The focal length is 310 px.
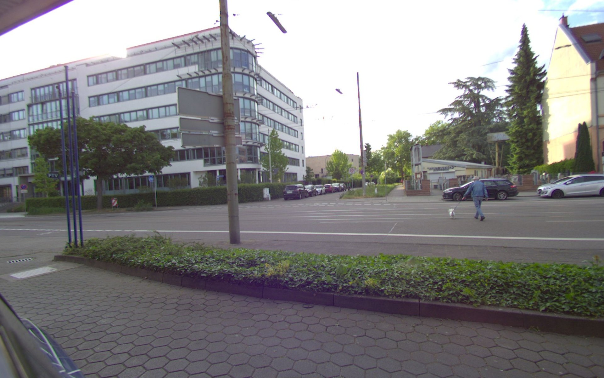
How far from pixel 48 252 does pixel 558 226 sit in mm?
15947

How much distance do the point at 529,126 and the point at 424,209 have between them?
30471 millimetres

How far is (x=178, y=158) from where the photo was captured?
43.4 m

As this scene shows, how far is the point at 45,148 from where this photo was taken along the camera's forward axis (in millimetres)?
33515

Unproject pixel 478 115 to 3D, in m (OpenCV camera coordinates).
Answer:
(41.15, -16.01, 71.14)

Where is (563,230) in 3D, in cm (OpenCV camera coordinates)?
(783, 122, 922)

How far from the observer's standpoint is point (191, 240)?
10849 millimetres

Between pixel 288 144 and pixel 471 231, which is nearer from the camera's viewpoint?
pixel 471 231

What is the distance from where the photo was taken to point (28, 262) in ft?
26.6

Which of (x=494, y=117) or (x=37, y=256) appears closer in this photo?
(x=37, y=256)

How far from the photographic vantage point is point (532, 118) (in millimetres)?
40278

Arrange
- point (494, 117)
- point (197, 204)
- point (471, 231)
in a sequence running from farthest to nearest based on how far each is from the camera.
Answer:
1. point (494, 117)
2. point (197, 204)
3. point (471, 231)

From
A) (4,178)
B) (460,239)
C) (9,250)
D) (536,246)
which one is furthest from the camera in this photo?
(4,178)

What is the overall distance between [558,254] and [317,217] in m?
11.2

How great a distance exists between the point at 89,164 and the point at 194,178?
14.3 metres

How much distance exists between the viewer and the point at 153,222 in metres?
18.5

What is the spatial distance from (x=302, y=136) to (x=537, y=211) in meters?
62.5

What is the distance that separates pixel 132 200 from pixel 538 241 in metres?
37.2

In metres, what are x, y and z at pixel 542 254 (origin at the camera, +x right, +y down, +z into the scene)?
(4.98, 1.31, 6.39)

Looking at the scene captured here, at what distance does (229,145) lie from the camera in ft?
30.4

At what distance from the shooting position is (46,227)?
19777 millimetres

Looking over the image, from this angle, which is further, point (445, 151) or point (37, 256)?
point (445, 151)

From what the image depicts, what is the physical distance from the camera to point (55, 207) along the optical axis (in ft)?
130
